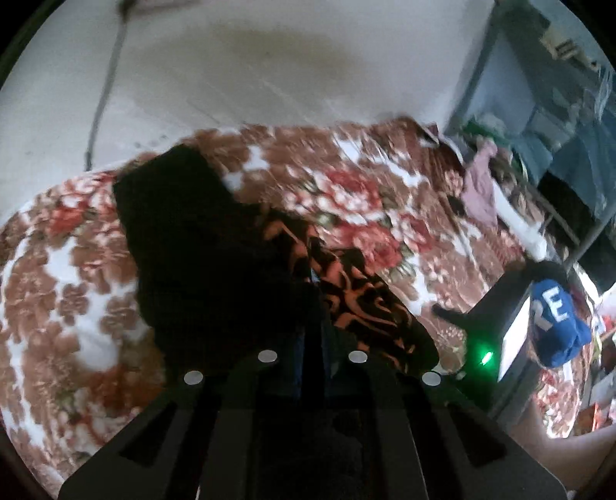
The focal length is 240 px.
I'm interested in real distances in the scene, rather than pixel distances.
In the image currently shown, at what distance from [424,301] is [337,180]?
339 mm

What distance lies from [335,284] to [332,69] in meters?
0.569

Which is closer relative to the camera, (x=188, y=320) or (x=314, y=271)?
(x=188, y=320)

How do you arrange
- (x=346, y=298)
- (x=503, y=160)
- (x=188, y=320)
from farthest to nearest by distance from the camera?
(x=503, y=160), (x=346, y=298), (x=188, y=320)

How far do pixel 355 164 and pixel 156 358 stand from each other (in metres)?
0.616

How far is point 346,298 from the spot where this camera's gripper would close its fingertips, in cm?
17.6

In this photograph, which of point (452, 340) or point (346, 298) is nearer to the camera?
point (346, 298)

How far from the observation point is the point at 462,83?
0.714 metres

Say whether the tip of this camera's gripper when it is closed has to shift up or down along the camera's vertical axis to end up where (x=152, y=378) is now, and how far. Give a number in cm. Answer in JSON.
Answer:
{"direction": "down", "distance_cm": 12.5}

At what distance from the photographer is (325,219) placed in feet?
1.592

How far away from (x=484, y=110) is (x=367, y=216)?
1.210m

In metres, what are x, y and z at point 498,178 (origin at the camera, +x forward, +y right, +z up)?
(0.788, 0.839, 0.346)

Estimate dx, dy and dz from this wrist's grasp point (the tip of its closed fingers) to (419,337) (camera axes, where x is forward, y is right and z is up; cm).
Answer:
(15.1, 14.3, -7.5)

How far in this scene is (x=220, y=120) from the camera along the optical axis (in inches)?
18.41

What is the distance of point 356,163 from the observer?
606 mm

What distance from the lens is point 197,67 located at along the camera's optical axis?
0.338 m

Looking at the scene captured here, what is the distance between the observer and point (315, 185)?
0.520m

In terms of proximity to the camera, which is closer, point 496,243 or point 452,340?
point 452,340

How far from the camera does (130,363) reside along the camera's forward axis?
22.5 cm

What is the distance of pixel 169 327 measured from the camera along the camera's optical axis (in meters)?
0.215

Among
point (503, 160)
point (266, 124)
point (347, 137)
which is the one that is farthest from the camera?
point (503, 160)

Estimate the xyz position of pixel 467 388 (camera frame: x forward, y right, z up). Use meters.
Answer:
(0.126, 0.114, -0.098)

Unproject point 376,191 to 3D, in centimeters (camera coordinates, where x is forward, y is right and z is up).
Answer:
(58.1, 16.5, 16.4)

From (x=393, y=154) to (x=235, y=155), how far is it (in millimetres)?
498

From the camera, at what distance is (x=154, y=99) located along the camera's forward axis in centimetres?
33.7

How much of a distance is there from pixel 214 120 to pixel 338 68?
0.359 metres

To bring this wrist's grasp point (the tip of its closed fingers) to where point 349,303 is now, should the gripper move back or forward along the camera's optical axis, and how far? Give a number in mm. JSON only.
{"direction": "forward", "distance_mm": 164}
